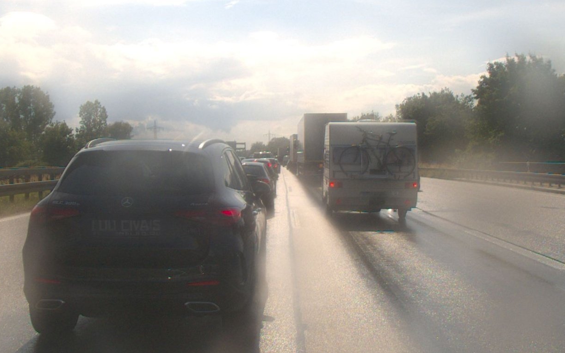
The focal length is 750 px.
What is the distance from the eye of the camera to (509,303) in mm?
8119

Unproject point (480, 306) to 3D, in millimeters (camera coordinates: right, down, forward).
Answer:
(1996, 1260, 7714)

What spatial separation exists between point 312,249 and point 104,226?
7.55 m

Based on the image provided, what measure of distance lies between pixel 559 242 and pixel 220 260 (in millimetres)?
10251

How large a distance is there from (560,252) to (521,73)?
155ft

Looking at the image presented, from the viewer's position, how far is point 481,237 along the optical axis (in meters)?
14.7

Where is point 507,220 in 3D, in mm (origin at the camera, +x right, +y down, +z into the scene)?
(5540, 1039, 18778)

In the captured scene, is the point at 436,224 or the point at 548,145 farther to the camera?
the point at 548,145

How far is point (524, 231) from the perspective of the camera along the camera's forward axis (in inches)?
636

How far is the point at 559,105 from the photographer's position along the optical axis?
55041 millimetres

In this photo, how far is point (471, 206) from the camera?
24.6 m

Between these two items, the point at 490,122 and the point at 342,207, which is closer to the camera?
the point at 342,207

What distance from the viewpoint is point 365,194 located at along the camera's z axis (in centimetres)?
1789

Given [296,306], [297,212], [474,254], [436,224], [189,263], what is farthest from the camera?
[297,212]

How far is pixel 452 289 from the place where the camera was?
29.1 feet

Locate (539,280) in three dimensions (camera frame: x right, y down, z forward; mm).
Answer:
(3245, 1250, 9652)

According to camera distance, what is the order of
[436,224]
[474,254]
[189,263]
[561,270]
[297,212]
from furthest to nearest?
1. [297,212]
2. [436,224]
3. [474,254]
4. [561,270]
5. [189,263]

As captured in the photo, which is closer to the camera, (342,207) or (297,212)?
(342,207)

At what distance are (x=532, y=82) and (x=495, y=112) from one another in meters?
3.24

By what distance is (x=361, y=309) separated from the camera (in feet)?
25.2

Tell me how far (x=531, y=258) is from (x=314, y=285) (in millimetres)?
4261

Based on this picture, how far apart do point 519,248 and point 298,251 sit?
3.83m

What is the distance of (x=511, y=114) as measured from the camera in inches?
2172
